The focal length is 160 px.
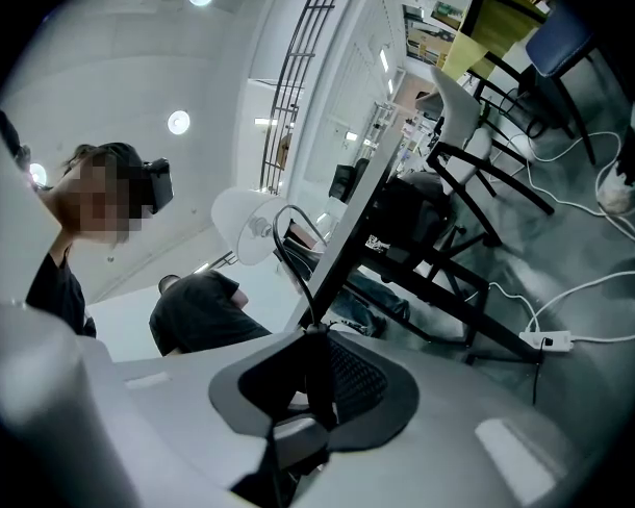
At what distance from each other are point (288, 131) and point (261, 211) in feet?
12.165

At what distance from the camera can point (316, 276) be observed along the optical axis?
0.192 metres

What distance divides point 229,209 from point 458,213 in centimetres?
166.0

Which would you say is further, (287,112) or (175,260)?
(175,260)

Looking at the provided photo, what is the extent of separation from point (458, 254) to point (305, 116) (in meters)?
3.310

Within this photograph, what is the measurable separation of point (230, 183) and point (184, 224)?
1.939 meters

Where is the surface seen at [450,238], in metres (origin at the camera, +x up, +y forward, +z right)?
(0.112, 0.941, 0.969)

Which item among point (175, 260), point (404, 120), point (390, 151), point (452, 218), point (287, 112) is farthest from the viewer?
point (175, 260)

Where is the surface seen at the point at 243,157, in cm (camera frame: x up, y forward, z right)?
(294.1, 411.1, -227.5)

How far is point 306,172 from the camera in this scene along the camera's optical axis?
3274 mm

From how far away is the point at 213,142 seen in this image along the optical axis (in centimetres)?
316.4

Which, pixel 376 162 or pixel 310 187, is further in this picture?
pixel 310 187

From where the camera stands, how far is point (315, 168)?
3.457 meters

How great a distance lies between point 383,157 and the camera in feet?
0.390

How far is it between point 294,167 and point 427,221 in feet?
10.721

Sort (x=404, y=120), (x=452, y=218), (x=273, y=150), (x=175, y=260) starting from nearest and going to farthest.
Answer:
(x=452, y=218) < (x=404, y=120) < (x=273, y=150) < (x=175, y=260)

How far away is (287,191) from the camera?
3604 millimetres

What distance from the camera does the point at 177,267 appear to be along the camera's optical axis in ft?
13.320

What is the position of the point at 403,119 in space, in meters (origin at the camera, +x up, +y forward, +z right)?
(2.391, 2.054, 1.507)

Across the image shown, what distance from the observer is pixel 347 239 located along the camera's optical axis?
0.164 m

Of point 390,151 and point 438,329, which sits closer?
point 390,151

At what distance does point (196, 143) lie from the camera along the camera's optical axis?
2.817 meters

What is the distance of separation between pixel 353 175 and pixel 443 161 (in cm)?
162.1
